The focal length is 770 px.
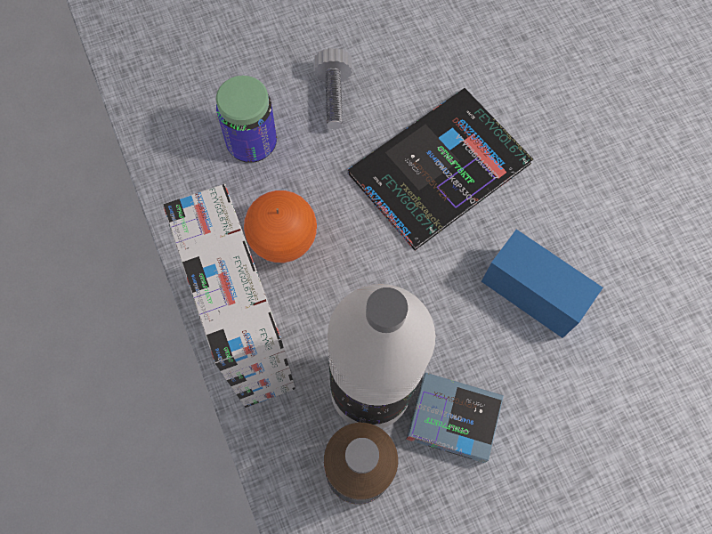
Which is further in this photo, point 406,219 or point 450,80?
point 450,80

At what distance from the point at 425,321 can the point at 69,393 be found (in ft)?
4.07

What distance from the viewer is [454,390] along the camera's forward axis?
81.9 centimetres

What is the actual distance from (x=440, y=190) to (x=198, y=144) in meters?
0.30

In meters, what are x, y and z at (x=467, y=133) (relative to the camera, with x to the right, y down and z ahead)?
(0.137, -0.164, 0.943)

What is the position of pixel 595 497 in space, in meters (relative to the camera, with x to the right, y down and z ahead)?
(0.253, 0.242, 0.811)

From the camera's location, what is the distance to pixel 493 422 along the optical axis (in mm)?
809

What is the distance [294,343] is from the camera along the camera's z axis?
0.86 meters

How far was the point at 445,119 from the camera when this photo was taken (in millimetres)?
949

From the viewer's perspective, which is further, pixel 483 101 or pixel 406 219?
pixel 483 101

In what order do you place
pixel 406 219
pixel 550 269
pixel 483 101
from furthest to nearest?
pixel 483 101
pixel 406 219
pixel 550 269

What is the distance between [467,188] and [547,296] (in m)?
0.17

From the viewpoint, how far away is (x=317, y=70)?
950 mm

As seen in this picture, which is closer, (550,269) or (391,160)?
(550,269)

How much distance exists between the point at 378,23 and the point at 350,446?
1.904 ft

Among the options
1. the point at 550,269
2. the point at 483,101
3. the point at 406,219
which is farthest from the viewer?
the point at 483,101

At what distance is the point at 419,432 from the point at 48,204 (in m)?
1.29

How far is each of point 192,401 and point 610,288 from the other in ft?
3.34

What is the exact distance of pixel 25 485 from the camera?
1.57 meters

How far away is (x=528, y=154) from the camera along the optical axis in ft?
3.07

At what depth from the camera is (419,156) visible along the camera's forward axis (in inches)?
36.65

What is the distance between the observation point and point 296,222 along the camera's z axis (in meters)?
0.83

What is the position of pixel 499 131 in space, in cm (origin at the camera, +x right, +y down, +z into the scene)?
(17.7, -16.7, 94.5)
